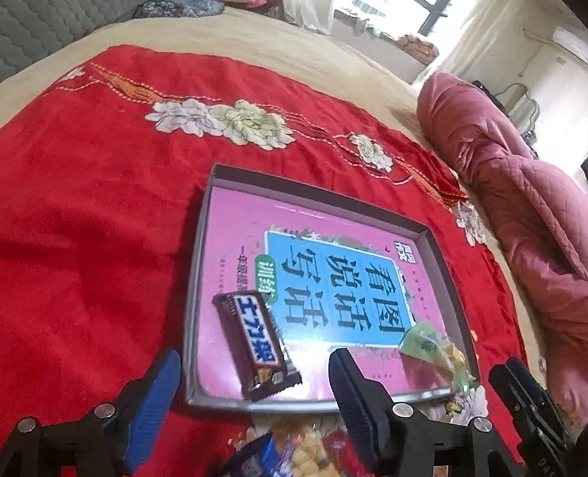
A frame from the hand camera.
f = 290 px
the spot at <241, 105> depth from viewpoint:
416 mm.
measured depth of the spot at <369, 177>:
432 mm.
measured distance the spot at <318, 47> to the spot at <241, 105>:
905 mm.
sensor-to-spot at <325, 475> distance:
140 mm.
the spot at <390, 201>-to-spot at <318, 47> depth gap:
625 mm.
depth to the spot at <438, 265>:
350 mm.
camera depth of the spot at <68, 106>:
268 mm.
